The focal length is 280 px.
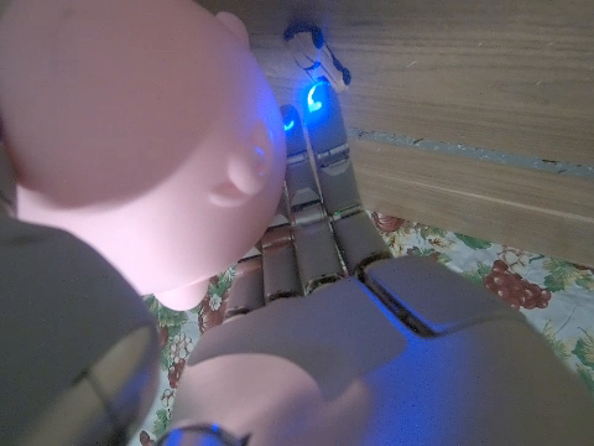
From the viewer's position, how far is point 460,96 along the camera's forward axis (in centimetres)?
23.7

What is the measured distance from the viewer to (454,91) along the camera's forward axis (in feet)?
0.771

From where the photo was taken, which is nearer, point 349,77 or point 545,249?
point 349,77

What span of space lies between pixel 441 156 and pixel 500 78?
11.5 cm

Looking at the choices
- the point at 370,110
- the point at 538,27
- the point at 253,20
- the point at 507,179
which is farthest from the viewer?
the point at 507,179

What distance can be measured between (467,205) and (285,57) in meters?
0.315

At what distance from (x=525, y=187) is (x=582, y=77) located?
0.521ft

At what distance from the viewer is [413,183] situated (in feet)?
1.327

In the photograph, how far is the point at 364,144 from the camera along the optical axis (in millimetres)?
347

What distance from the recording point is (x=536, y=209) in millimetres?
368

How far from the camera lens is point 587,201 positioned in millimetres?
319

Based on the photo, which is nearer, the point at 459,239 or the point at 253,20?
the point at 253,20

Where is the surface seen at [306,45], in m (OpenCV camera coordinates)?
(0.006, -0.125, 0.217)

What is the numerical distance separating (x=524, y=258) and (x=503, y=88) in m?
0.397

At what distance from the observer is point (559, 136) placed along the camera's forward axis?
0.814ft

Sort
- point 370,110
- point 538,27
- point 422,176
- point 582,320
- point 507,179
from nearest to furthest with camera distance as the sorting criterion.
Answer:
1. point 538,27
2. point 370,110
3. point 507,179
4. point 422,176
5. point 582,320

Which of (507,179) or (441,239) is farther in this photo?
(441,239)

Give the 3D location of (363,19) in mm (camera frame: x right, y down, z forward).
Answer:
(44, -129, 199)

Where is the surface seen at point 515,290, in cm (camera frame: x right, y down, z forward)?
(35.7, 10.4, 49.6)

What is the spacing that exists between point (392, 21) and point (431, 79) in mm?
58

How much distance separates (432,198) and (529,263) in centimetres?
22.3

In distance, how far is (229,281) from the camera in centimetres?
58.7

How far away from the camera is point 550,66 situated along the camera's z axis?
0.196 metres
